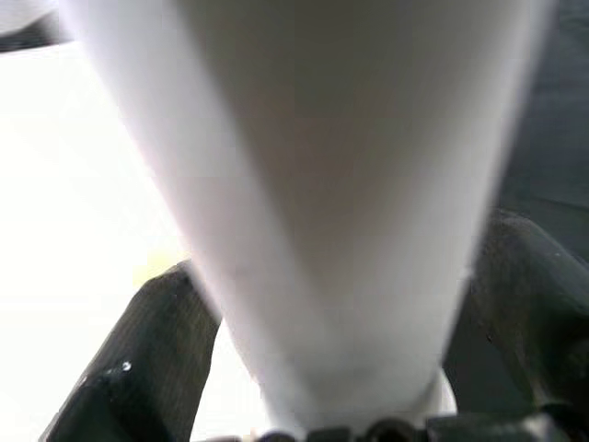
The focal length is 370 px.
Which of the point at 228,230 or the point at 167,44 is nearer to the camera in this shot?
the point at 167,44

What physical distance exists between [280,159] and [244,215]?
0.059 ft

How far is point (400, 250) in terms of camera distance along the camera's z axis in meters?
0.076

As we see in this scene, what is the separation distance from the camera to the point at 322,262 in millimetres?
61

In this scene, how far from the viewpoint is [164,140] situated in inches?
2.50

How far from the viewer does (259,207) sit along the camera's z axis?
6.4 cm

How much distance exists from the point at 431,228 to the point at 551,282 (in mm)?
23

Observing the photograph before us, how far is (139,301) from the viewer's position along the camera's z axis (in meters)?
0.071

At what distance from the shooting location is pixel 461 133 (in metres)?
0.050

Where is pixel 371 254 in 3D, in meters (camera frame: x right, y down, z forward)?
(0.015, 0.007, 0.073)

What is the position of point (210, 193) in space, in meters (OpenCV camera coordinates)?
(-0.014, -0.004, 0.062)

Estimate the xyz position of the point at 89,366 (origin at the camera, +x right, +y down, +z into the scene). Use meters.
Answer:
(-0.035, 0.025, 0.062)

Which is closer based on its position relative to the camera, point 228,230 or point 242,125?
point 242,125

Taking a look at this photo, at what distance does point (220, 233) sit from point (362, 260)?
0.098 ft

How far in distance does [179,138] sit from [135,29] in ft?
0.070

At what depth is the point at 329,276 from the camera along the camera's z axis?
6.7 centimetres

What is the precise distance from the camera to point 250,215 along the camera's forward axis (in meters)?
0.063

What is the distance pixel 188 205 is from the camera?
2.48 inches

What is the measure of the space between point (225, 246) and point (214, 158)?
2.2 centimetres
